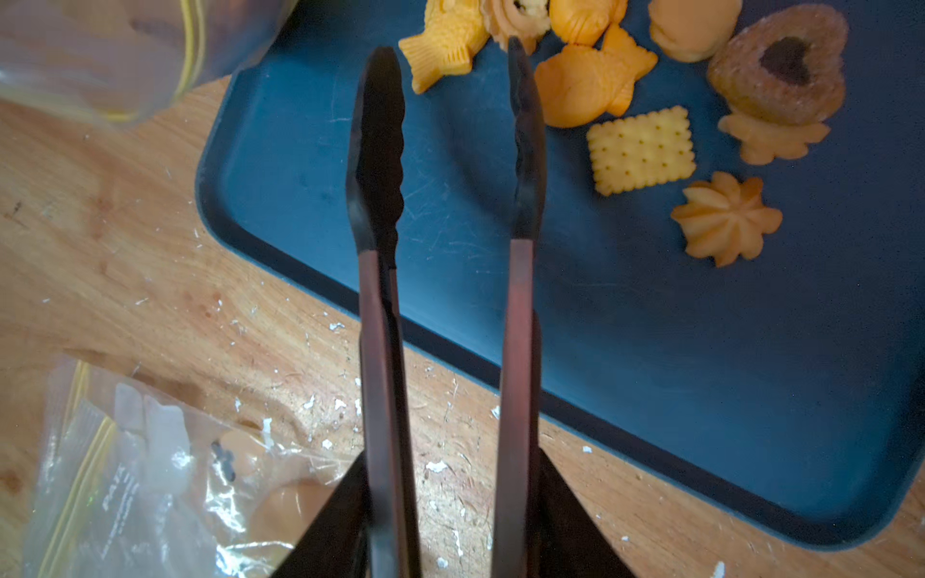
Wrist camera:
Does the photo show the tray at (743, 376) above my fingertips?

Yes.

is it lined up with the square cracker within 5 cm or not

no

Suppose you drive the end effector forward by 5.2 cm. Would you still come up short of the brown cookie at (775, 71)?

yes

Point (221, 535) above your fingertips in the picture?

No.

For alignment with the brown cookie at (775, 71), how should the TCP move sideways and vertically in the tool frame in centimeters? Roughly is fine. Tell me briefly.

Jog 14 cm right and 10 cm up.

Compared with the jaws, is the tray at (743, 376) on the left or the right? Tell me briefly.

Right.

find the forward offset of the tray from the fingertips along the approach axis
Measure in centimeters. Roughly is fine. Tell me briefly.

That'd be 7 cm.

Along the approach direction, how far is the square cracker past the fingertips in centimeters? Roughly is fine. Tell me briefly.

Approximately 11 cm.

